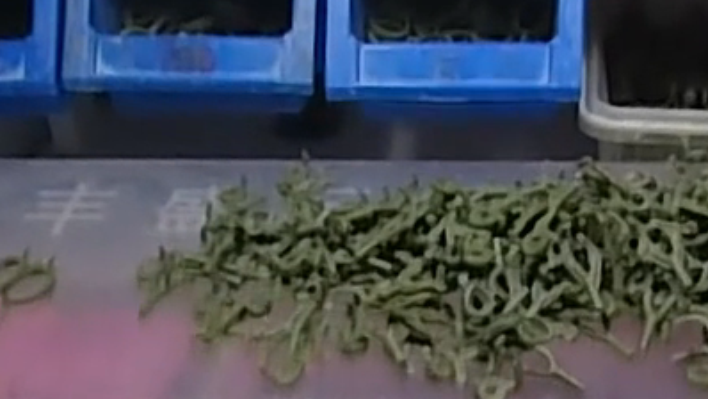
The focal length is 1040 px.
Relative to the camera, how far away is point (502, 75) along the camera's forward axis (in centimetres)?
48.6

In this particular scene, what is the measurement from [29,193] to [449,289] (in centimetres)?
21.0

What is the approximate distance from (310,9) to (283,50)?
0.02 meters

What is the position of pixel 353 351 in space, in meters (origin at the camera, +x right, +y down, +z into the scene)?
(0.000, 0.056, 0.381)

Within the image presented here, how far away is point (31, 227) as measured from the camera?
1.536 ft

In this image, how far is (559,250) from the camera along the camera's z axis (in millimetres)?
379

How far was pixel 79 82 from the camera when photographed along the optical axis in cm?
51.2

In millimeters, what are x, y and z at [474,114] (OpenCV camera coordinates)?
(85, -59, 720)

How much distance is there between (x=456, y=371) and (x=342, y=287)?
59 mm

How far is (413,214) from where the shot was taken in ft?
1.32

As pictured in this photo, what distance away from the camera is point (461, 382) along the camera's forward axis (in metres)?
0.36

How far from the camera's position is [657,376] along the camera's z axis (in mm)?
353

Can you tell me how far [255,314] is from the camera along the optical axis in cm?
39.9

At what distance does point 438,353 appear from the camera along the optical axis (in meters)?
0.37

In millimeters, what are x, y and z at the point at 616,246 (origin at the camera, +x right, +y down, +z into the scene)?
(97, 17, 376)
